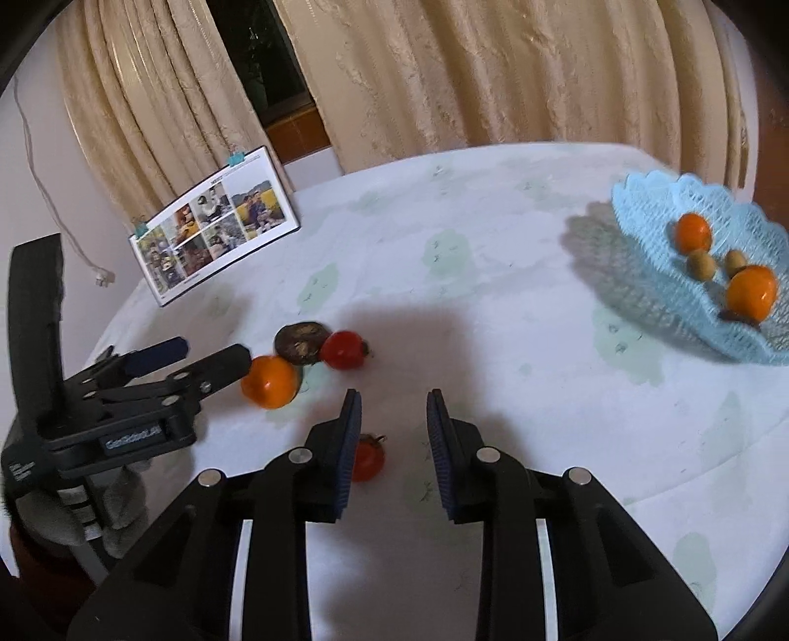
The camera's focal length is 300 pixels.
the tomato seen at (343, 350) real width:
0.028 m
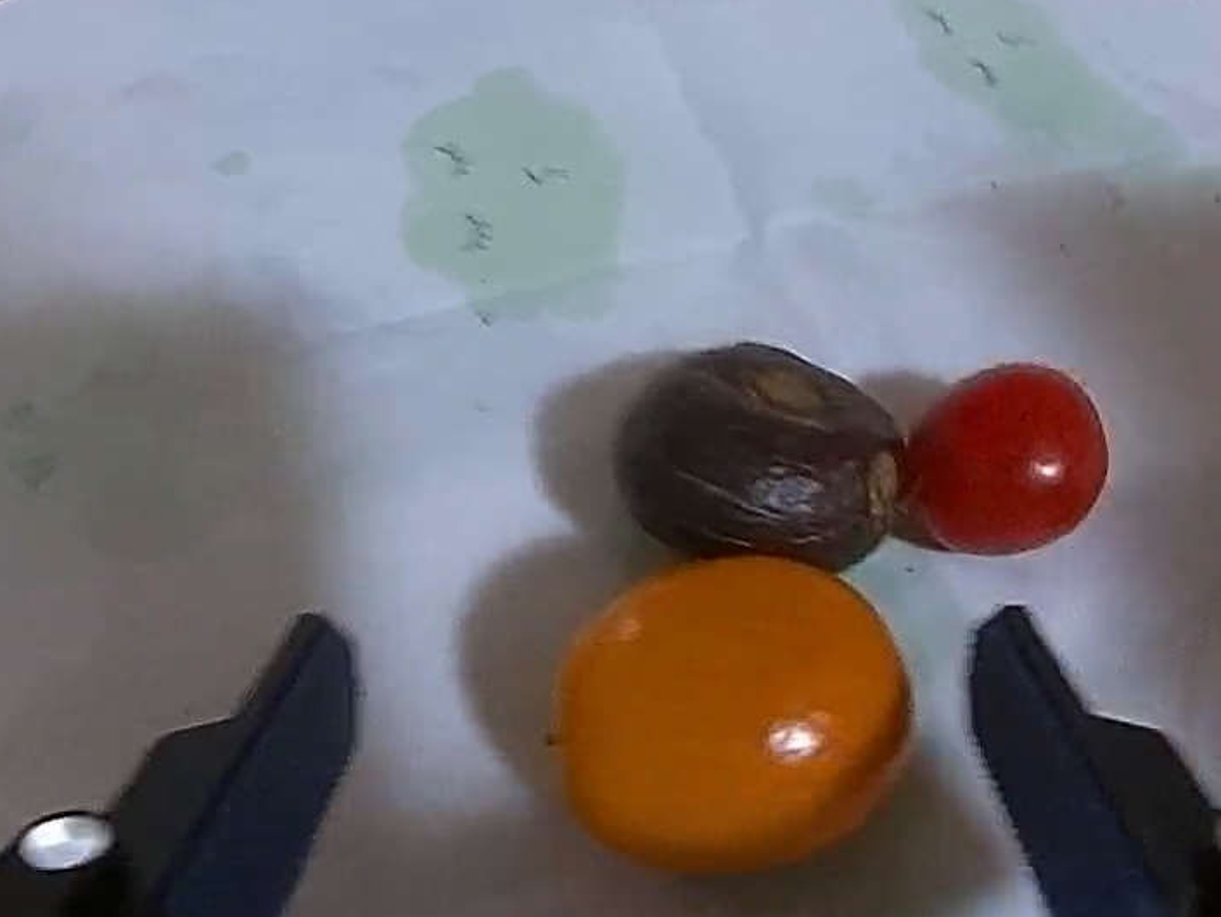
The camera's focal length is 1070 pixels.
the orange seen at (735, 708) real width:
0.039 m
